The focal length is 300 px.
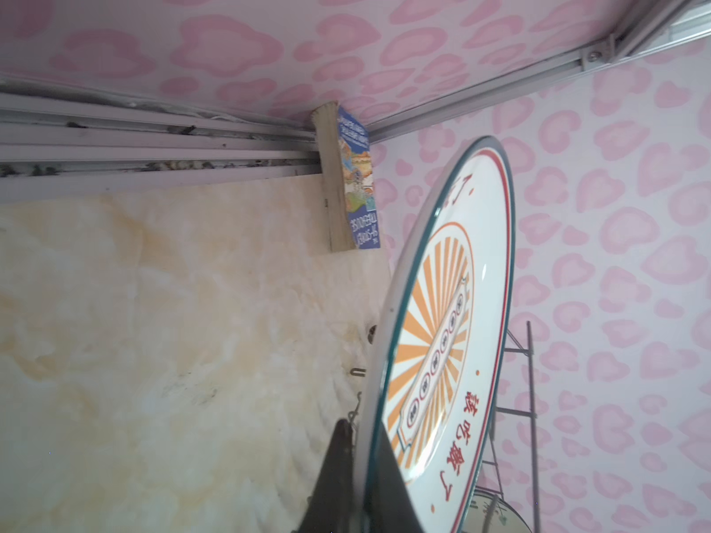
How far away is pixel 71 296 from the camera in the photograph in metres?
0.188

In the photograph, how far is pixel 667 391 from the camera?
50.9 cm

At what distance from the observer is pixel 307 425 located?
36.4 cm

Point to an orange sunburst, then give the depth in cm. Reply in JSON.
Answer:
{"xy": [440, 345], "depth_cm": 15.8}

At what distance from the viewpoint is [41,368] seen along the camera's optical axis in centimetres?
17.3

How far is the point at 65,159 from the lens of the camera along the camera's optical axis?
0.207m

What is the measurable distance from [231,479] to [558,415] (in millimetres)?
624

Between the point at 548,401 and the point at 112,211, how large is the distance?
74.2cm

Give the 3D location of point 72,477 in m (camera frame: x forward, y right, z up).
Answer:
(0.181, -0.171, -0.119)

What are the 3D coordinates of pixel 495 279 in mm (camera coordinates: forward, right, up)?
(205, 97, -9)

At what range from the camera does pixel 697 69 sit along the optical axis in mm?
392

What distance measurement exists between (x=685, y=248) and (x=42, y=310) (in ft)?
2.421

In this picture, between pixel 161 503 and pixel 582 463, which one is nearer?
pixel 161 503

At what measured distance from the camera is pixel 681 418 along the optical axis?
1.677ft

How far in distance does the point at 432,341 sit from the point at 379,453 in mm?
78

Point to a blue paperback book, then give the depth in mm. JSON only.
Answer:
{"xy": [358, 185], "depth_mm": 474}

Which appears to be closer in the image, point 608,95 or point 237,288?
point 237,288

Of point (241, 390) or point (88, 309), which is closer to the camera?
point (88, 309)

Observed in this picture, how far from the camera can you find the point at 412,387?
0.444ft
